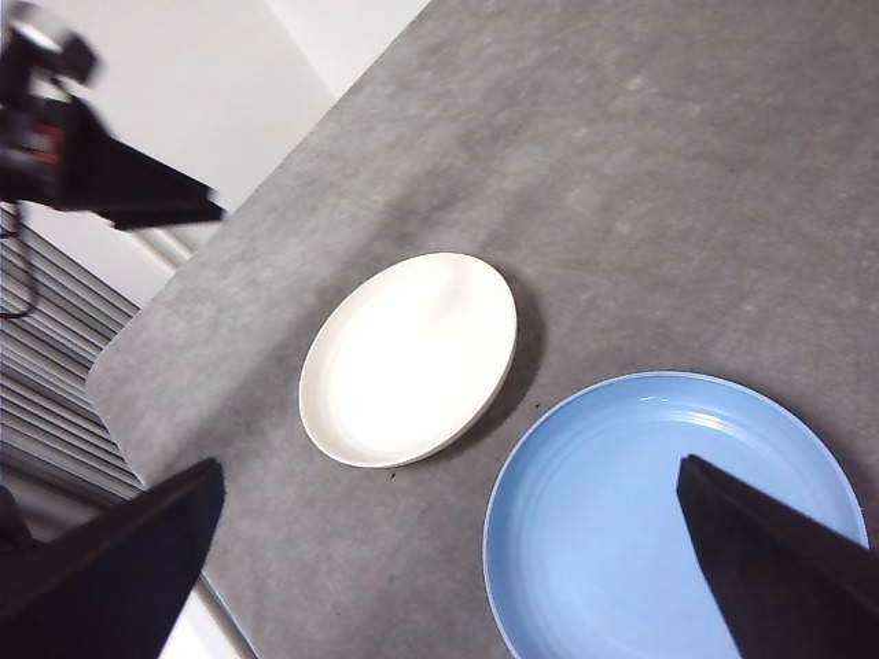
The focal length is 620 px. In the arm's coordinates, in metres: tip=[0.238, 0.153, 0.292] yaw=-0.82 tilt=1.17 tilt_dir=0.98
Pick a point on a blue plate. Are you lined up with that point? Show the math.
Blue plate: at (661, 508)
Going straight down, the gripper lands: below the image
Offset right in the image ≈ 0.003 m
Offset up in the image ≈ 0.104 m
Image right, in the arm's axes = (cos(yaw), sin(yaw)) = (cos(-0.82), sin(-0.82)) = (0.682, -0.731)
Image up, in the arm's axes = (-sin(yaw), cos(yaw)) = (0.731, 0.682)
Move = offset right × image right + offset up × image up = 0.003 × (0.682, -0.731) + 0.104 × (0.731, 0.682) = (0.078, 0.069) m
Target = tip + move = (0.238, 0.153) + (0.078, 0.069) = (0.316, 0.222) m
Length of the move = √(0.078² + 0.069²) = 0.104 m
Lined up (within 0.02 m)? 0.104 ≥ 0.02, so no
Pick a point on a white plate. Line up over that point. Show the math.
White plate: at (408, 356)
Going straight down, the gripper lands: below the image
Offset right in the image ≈ -0.166 m
Offset up in the image ≈ 0.272 m
Image right, in the arm's axes = (cos(yaw), sin(yaw)) = (cos(-0.82), sin(-0.82)) = (0.682, -0.731)
Image up, in the arm's axes = (-sin(yaw), cos(yaw)) = (0.731, 0.682)
Move = offset right × image right + offset up × image up = -0.166 × (0.682, -0.731) + 0.272 × (0.731, 0.682) = (0.086, 0.307) m
Target = tip + move = (0.238, 0.153) + (0.086, 0.307) = (0.324, 0.460) m
Length of the move = √(0.086² + 0.307²) = 0.319 m
Already lined up (within 0.02 m)? 0.319 ≥ 0.02, so no
